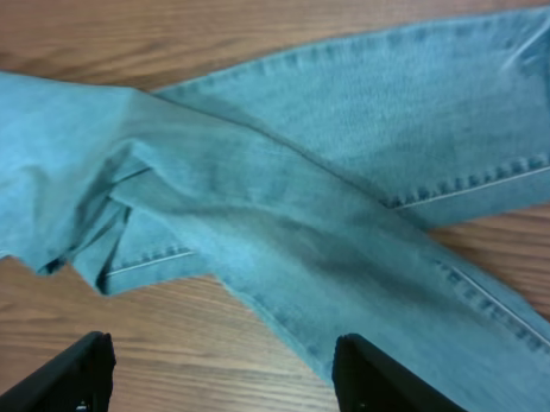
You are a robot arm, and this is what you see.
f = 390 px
[request] How far would my fingertips travel in a straight line to get to the blue garment at pixel x=269, y=176? (in centimetres)
[reply] 23.6 cm
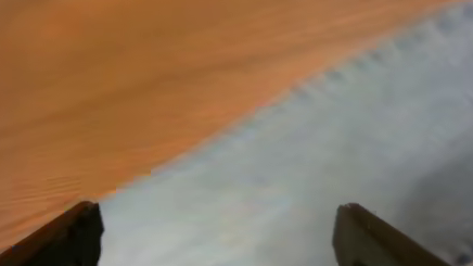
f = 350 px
[request] How far would my fingertips travel in a straight line to get to the blue garment at pixel x=419, y=135? (in centimetres)
[reply] 17.4 cm
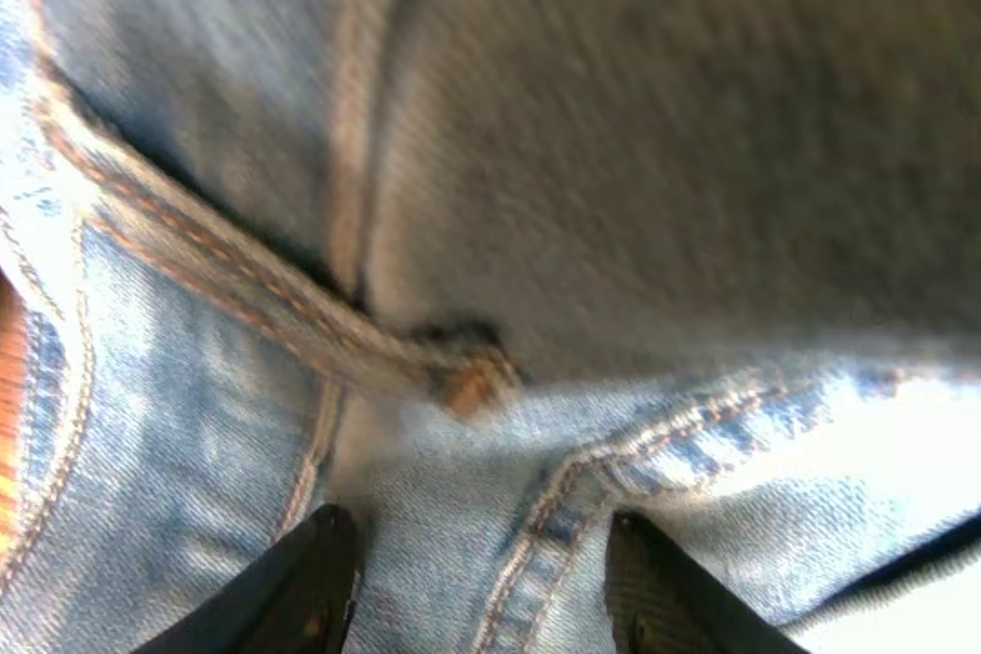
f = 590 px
[request] How far would my fingertips travel in a straight line to get to the jeans at pixel x=491, y=271? (in centimetres)
[reply] 4.3 cm
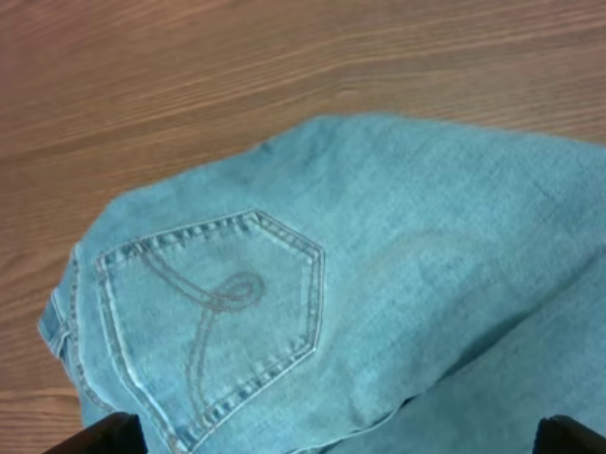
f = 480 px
[request] How far would my fingertips travel in a straight line to get to the blue garment at pixel x=432, y=263? (in centimetres)
[reply] 17.4 cm
